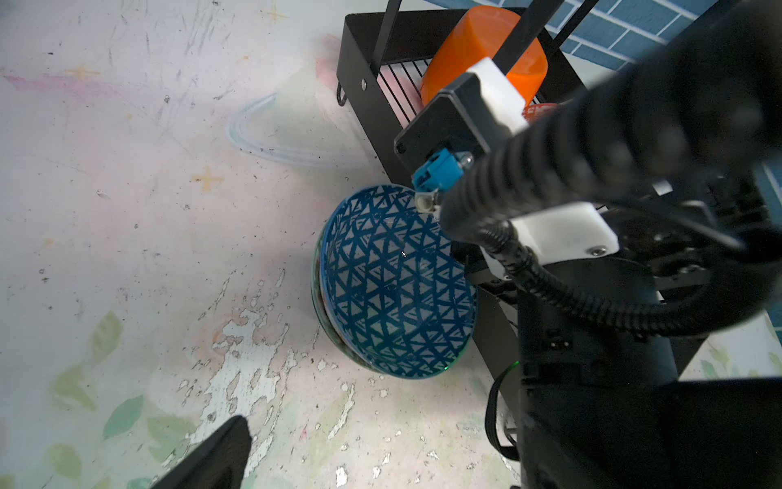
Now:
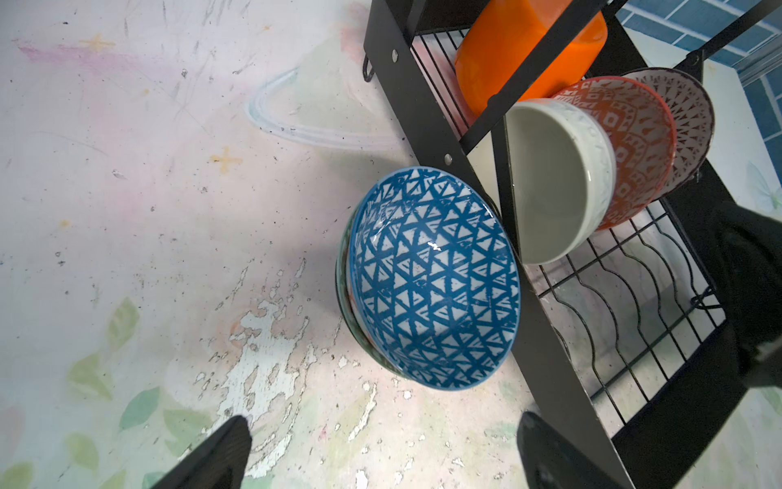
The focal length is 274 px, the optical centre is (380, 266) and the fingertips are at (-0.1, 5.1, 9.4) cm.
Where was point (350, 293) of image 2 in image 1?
[323, 297]
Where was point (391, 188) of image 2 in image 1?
[359, 202]
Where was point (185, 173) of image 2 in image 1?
[168, 192]
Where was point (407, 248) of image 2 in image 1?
[378, 256]
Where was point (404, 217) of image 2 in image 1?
[373, 228]
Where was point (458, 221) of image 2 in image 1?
[423, 230]
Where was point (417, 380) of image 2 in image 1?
[385, 372]
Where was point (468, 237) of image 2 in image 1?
[432, 244]
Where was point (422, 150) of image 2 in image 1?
[391, 168]
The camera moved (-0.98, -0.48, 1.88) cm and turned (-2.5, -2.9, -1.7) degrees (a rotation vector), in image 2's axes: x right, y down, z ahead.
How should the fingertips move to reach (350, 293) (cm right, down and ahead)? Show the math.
Same point in image 1: (323, 297)
Lens distortion: small
With the camera's turn undone = (323, 297) rotated by (2.5, 2.9, 1.7) degrees = (337, 283)
Disparity in x = 337 - 350 = -13 px
Pixels from centre = 337 - 380 = -43 px
Depth = (focal length × move right - pixels from centre × move ahead) / disparity = (274 × (-0.98) - (-43) × 1.88) / (-13) = (-268.52 - (-80.84)) / (-13) = -187.68 / (-13) = 14.4 cm
Right of the camera = (x - centre x) × depth / focal length = (350 - 380) × 14.4 / 274 = -1.6 cm
Down from the camera = (y - centre y) × depth / focal length = (293 - 266) × 14.4 / 274 = 1.4 cm
Offset = (right, down, depth) - fingertips = (-1.6, 1.4, 14.4) - (-0.1, 5.1, 9.4) = (-1.5, -3.7, 5.0) cm
Between the fingers? no
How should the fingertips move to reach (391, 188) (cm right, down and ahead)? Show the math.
Same point in image 1: (359, 202)
Lens distortion: small
With the camera's turn undone = (359, 202) rotated by (2.5, 2.9, 1.7) degrees = (375, 189)
Disparity in x = 375 - 391 = -16 px
Pixels from centre = 375 - 380 = -5 px
Depth = (focal length × move right - pixels from centre × move ahead) / disparity = (274 × (-0.98) - (-5) × 1.88) / (-16) = (-268.52 - (-9.4)) / (-16) = -259.12 / (-16) = 16.2 cm
Right of the camera ≈ 0.6 cm
Down from the camera ≈ -4.3 cm
Offset = (right, down, depth) - fingertips = (0.6, -4.3, 16.2) - (-0.1, 5.1, 9.4) = (0.7, -9.4, 6.8) cm
Between the fingers? no
